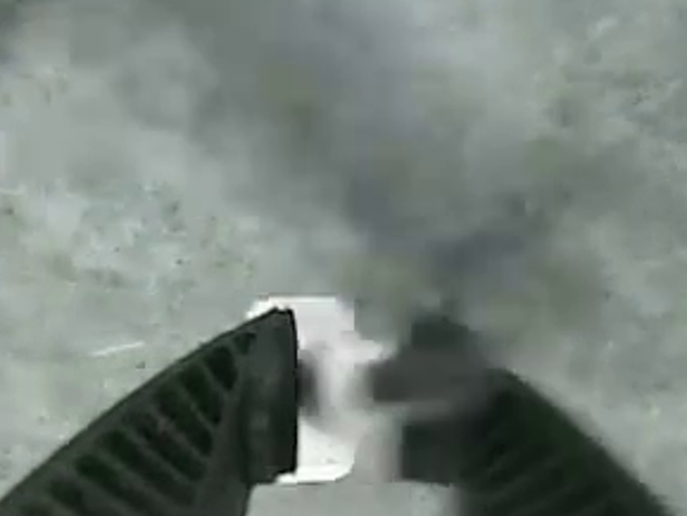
Operator: closer one? point (657, 186) / point (329, 405)
Reply in plain English.
Robot: That would be point (329, 405).
Operator: Tell me how far into the scene point (657, 452) sits, measured from the camera. Reply in plain English.
Robot: Approximately 16.6cm.
Operator: How far is point (657, 186) from point (329, 405)? Reply in plain English.
Robot: About 5.8cm.
